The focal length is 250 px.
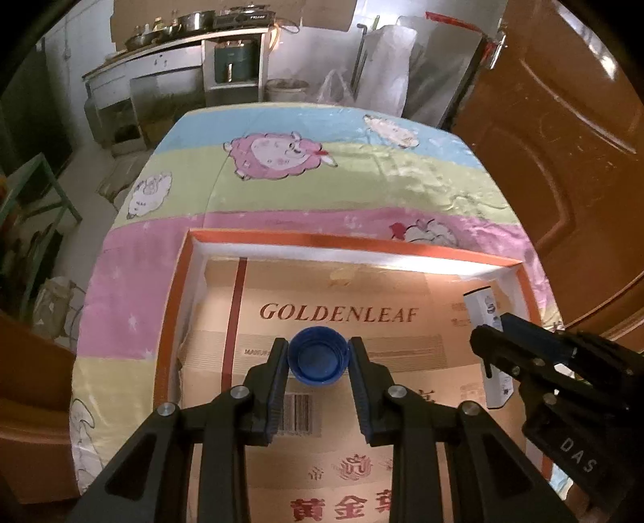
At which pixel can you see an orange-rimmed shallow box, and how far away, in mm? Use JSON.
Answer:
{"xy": [354, 243], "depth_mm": 170}

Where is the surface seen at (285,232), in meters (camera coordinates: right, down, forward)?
(-0.022, -0.033, 0.161)

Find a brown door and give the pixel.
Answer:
(571, 141)

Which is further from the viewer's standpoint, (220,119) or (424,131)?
(424,131)

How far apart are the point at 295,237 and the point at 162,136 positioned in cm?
169.2

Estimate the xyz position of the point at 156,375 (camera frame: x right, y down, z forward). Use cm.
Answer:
(-8.9, 5.1, 10.6)

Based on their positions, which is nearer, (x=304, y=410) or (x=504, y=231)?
(x=304, y=410)

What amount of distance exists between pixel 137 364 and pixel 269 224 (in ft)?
0.506

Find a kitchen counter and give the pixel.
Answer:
(181, 52)

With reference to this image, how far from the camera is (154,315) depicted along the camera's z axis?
0.150 m

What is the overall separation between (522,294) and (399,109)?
1.232 metres

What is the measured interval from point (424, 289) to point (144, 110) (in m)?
1.848

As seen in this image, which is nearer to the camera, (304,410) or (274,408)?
(274,408)

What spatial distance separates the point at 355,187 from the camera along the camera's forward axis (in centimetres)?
24.1

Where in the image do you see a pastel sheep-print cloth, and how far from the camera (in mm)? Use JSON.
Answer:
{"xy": [342, 181], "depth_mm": 244}

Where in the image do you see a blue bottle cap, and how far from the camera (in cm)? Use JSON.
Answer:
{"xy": [317, 360], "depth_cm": 11.8}

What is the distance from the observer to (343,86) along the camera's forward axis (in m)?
0.857

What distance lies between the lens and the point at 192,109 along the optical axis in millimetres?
1135

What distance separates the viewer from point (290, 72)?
1275 mm

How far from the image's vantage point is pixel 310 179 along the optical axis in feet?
0.784

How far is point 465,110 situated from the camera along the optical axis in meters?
0.664

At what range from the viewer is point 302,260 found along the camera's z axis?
7.30 inches
